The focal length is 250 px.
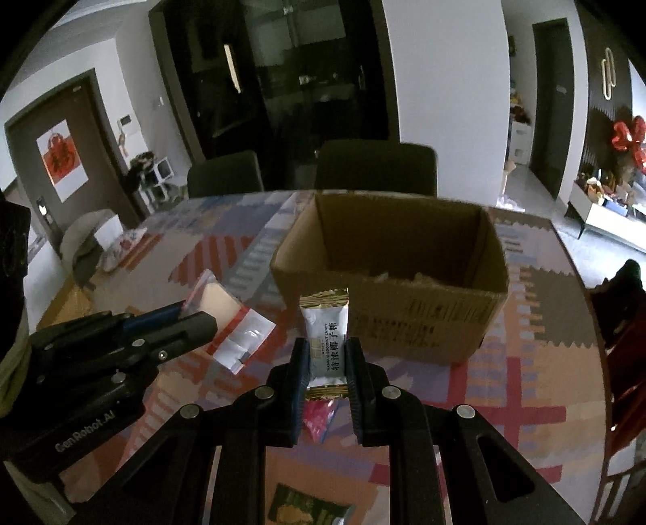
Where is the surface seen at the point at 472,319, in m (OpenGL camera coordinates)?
(0.137, -0.038, -0.203)

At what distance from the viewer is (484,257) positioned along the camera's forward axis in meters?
0.262

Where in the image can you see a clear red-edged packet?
[232, 323]

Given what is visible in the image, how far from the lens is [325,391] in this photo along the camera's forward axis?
115 mm

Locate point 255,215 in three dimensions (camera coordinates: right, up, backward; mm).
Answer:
(-194, 172, -643)

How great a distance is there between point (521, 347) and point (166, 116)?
232.2 cm

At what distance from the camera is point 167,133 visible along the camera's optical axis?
1.467 m

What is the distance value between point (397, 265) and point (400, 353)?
142 millimetres

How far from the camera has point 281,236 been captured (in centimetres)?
54.9

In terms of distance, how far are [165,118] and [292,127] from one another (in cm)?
110.5

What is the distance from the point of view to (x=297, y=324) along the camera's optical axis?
37.6cm

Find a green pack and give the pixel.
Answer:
[303,511]

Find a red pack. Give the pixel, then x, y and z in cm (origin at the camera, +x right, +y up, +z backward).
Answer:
(319, 420), at (-0.9, -16.0, -24.8)

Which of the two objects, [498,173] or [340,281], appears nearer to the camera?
[340,281]

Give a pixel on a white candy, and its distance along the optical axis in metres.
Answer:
(325, 331), 0.121 metres

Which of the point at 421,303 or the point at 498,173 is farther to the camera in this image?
the point at 498,173

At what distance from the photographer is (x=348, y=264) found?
408mm

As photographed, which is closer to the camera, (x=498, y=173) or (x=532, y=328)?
(x=532, y=328)

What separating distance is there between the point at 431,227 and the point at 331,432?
29.0 centimetres

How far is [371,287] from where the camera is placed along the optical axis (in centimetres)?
21.5

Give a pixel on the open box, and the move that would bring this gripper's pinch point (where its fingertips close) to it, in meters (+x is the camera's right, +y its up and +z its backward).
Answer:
(420, 319), offset (0.089, -0.003, -0.098)

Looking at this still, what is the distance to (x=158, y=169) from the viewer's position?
5.271 ft

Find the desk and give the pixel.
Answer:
(525, 404)
